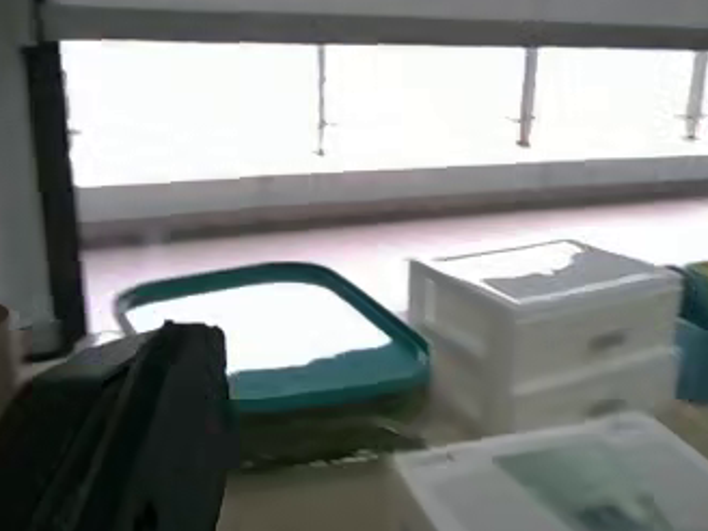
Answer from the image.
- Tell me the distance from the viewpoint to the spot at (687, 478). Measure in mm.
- The depth of the spot at (687, 478) is 417 millimetres.
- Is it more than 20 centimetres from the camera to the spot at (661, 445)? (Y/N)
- Y
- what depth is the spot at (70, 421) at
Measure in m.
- The spot at (70, 421) is at a depth of 0.072 metres.
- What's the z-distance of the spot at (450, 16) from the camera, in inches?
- The spot at (450, 16) has a depth from the camera of 35.1 inches.
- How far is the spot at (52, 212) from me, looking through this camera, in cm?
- The range from the camera to the spot at (52, 212) is 78.9 centimetres.
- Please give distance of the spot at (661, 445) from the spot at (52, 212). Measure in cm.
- The actual distance between the spot at (661, 445) and the spot at (52, 212) is close to 57.0 centimetres.
